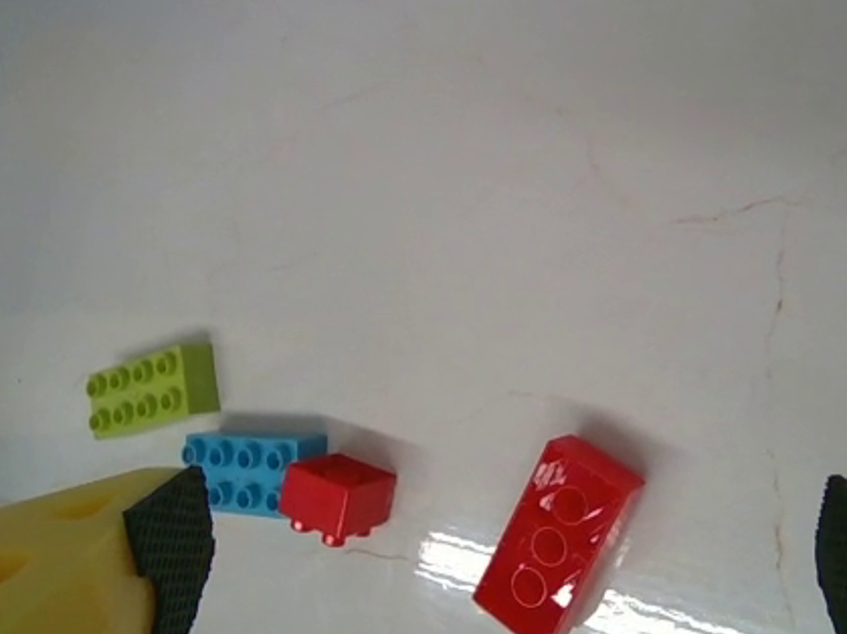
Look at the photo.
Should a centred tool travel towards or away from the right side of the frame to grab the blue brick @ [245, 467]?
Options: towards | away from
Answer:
away from
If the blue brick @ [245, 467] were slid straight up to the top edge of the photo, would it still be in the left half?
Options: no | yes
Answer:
yes
